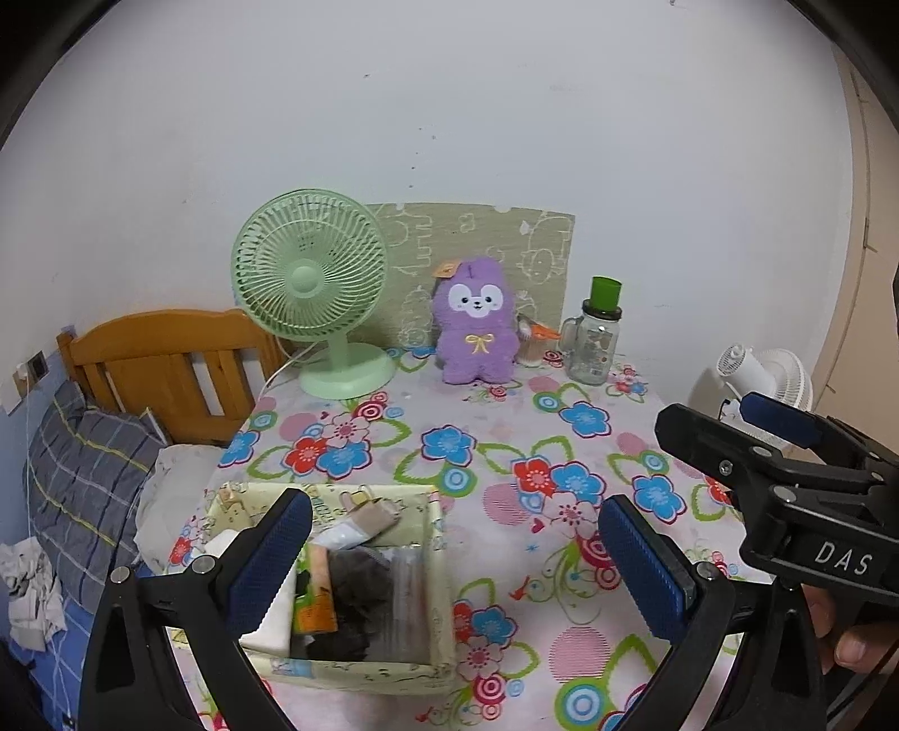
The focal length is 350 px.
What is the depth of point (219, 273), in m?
0.57
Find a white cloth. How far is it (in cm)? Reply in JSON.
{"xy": [276, 638], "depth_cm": 17.1}
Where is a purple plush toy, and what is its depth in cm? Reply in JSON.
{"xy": [472, 303], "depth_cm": 55.6}
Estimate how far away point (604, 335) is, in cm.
53.8
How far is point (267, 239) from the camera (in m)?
0.35
